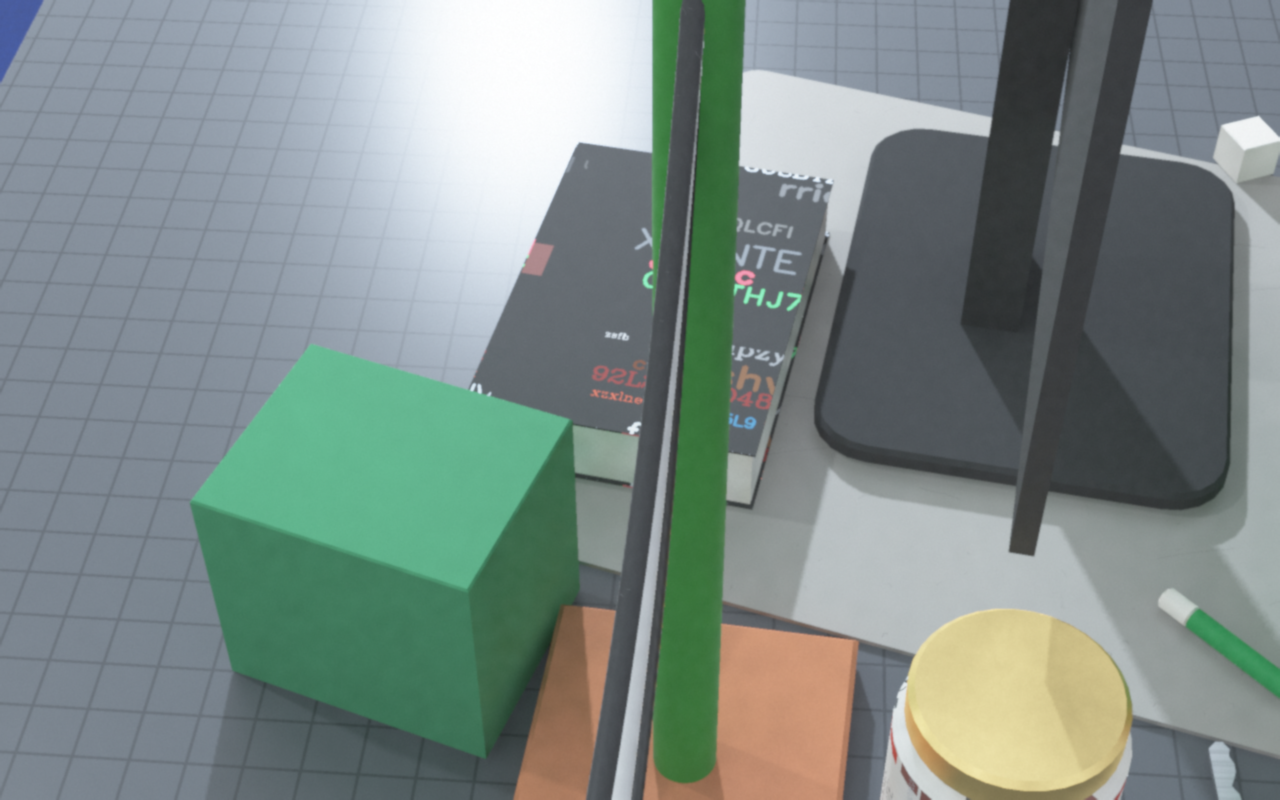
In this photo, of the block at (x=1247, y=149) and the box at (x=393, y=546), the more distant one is the block.
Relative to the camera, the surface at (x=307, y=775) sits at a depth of 69.7 centimetres.
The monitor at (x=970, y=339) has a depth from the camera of 83.8 centimetres.
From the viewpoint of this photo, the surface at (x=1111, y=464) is 78.5 centimetres away.
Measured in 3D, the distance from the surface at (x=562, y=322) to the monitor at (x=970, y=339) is 17.6 centimetres.
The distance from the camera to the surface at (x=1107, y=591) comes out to 75.2 centimetres.
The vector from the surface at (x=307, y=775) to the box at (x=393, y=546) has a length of 10.6 centimetres.
